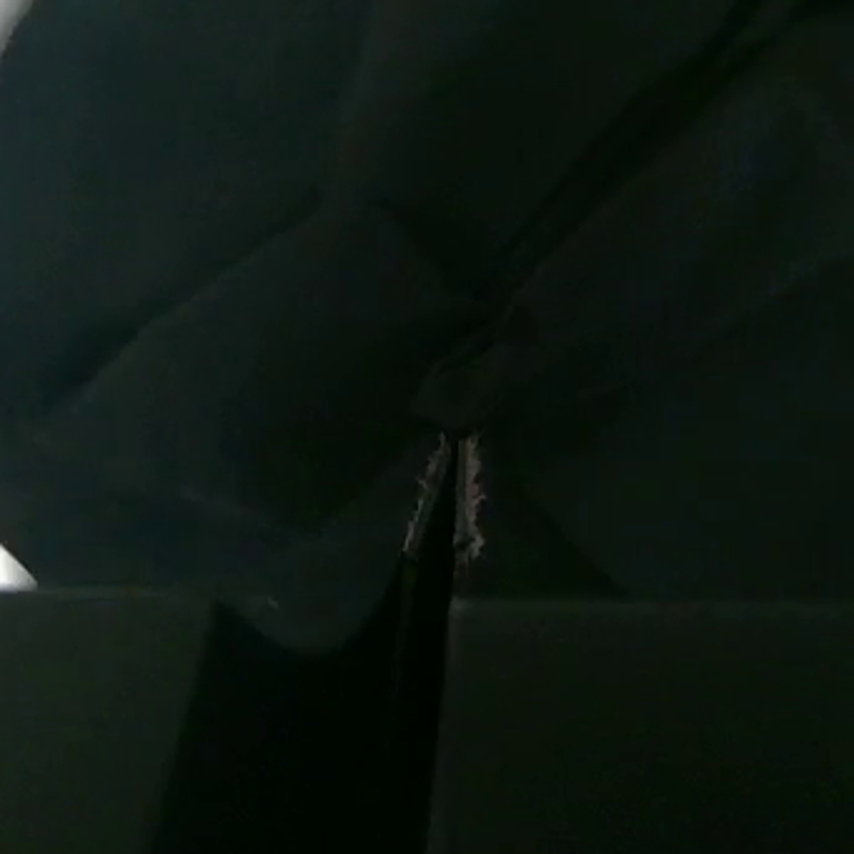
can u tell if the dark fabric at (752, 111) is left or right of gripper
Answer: Right.
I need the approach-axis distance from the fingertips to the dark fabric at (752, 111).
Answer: 70 mm.
